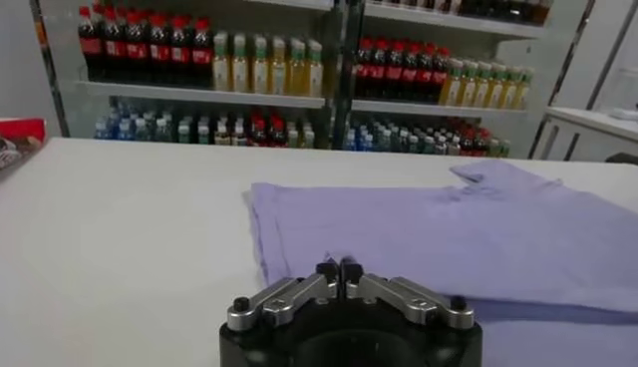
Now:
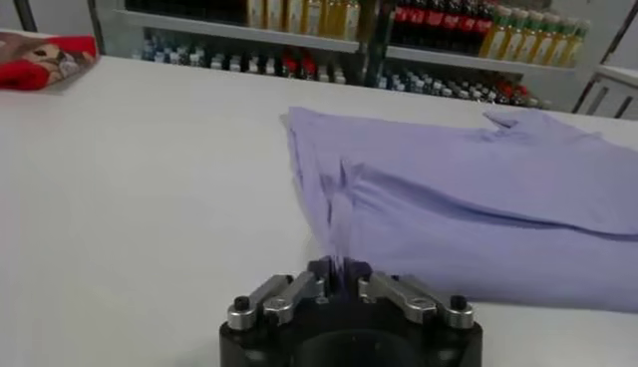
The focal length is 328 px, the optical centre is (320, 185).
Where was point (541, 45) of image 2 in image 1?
[494, 91]
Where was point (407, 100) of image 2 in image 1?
[374, 160]
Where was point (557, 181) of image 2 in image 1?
[531, 238]
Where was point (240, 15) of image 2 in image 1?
[207, 79]
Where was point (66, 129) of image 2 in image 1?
out of view
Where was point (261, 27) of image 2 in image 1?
[228, 89]
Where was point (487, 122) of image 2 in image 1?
[454, 177]
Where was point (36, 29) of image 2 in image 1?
out of view
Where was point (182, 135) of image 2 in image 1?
[133, 225]
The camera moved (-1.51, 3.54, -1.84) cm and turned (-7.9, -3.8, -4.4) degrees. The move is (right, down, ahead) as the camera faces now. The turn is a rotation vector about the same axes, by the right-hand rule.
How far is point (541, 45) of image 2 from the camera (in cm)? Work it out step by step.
Same point in image 1: (494, 91)
Lens distortion: small
Without the rotation = (494, 91) rotated by (7.9, 3.8, 4.4) degrees = (542, 51)
Parallax in y = 51 - 45 = 6 px, too small to triangulate
Depth by eye ≈ 136.9 cm
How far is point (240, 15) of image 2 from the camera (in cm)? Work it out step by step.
Same point in image 1: (207, 79)
Lens distortion: small
Without the rotation = (207, 79) rotated by (7.9, 3.8, 4.4) degrees = (236, 21)
Parallax in y = 21 - 15 = 6 px, too small to triangulate
Depth by eye ≈ 119.7 cm
